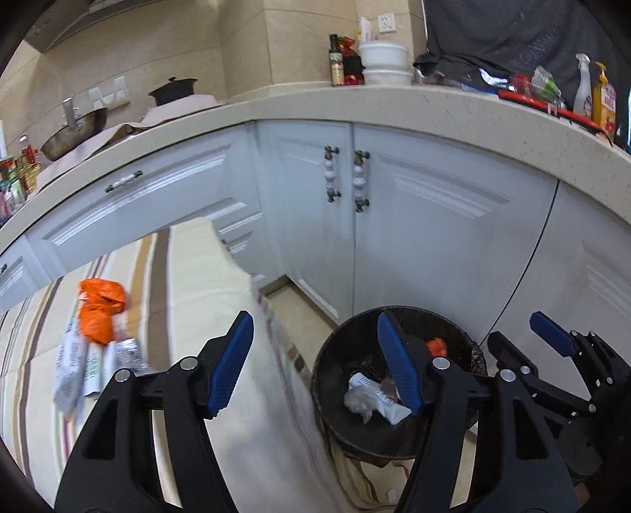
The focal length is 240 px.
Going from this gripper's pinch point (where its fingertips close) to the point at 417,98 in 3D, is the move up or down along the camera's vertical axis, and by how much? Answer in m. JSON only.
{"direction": "up", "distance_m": 0.230}

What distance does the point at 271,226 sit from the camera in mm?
866

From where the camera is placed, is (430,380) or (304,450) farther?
(304,450)

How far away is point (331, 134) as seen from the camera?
432 mm

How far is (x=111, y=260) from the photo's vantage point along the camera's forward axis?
12.13 inches

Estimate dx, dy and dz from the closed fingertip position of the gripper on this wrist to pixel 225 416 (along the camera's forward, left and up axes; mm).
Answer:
(2, 63, -77)

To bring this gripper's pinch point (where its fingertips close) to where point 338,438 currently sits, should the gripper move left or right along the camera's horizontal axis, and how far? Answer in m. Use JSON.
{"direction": "right", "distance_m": 0.027}

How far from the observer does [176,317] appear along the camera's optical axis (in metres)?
0.209

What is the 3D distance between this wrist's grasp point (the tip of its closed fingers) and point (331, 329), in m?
0.780

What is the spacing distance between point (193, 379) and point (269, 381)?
11.8 centimetres

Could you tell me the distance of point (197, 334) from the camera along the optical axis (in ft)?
0.628

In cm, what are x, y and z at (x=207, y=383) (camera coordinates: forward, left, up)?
(6.9, 3.7, -4.4)

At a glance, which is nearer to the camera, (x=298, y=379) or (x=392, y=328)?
(x=392, y=328)

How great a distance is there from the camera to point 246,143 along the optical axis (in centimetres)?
66.3

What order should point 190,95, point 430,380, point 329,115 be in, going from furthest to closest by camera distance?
point 190,95, point 329,115, point 430,380

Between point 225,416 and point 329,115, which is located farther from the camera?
point 329,115

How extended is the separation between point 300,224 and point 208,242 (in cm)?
40.4

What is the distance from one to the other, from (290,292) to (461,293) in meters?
0.779

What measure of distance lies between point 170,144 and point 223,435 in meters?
0.661

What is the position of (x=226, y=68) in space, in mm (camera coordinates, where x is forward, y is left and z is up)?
(860, 435, 898)

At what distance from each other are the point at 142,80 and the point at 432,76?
1.213m

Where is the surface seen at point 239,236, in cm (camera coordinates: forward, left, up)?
(80.8, 26.5, 6.4)

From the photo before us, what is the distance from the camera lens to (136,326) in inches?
7.79

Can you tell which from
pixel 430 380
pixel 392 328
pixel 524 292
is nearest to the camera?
pixel 430 380

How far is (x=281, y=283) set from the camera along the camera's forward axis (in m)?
1.040

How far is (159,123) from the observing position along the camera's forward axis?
492 mm

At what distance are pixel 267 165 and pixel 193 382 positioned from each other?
724 mm
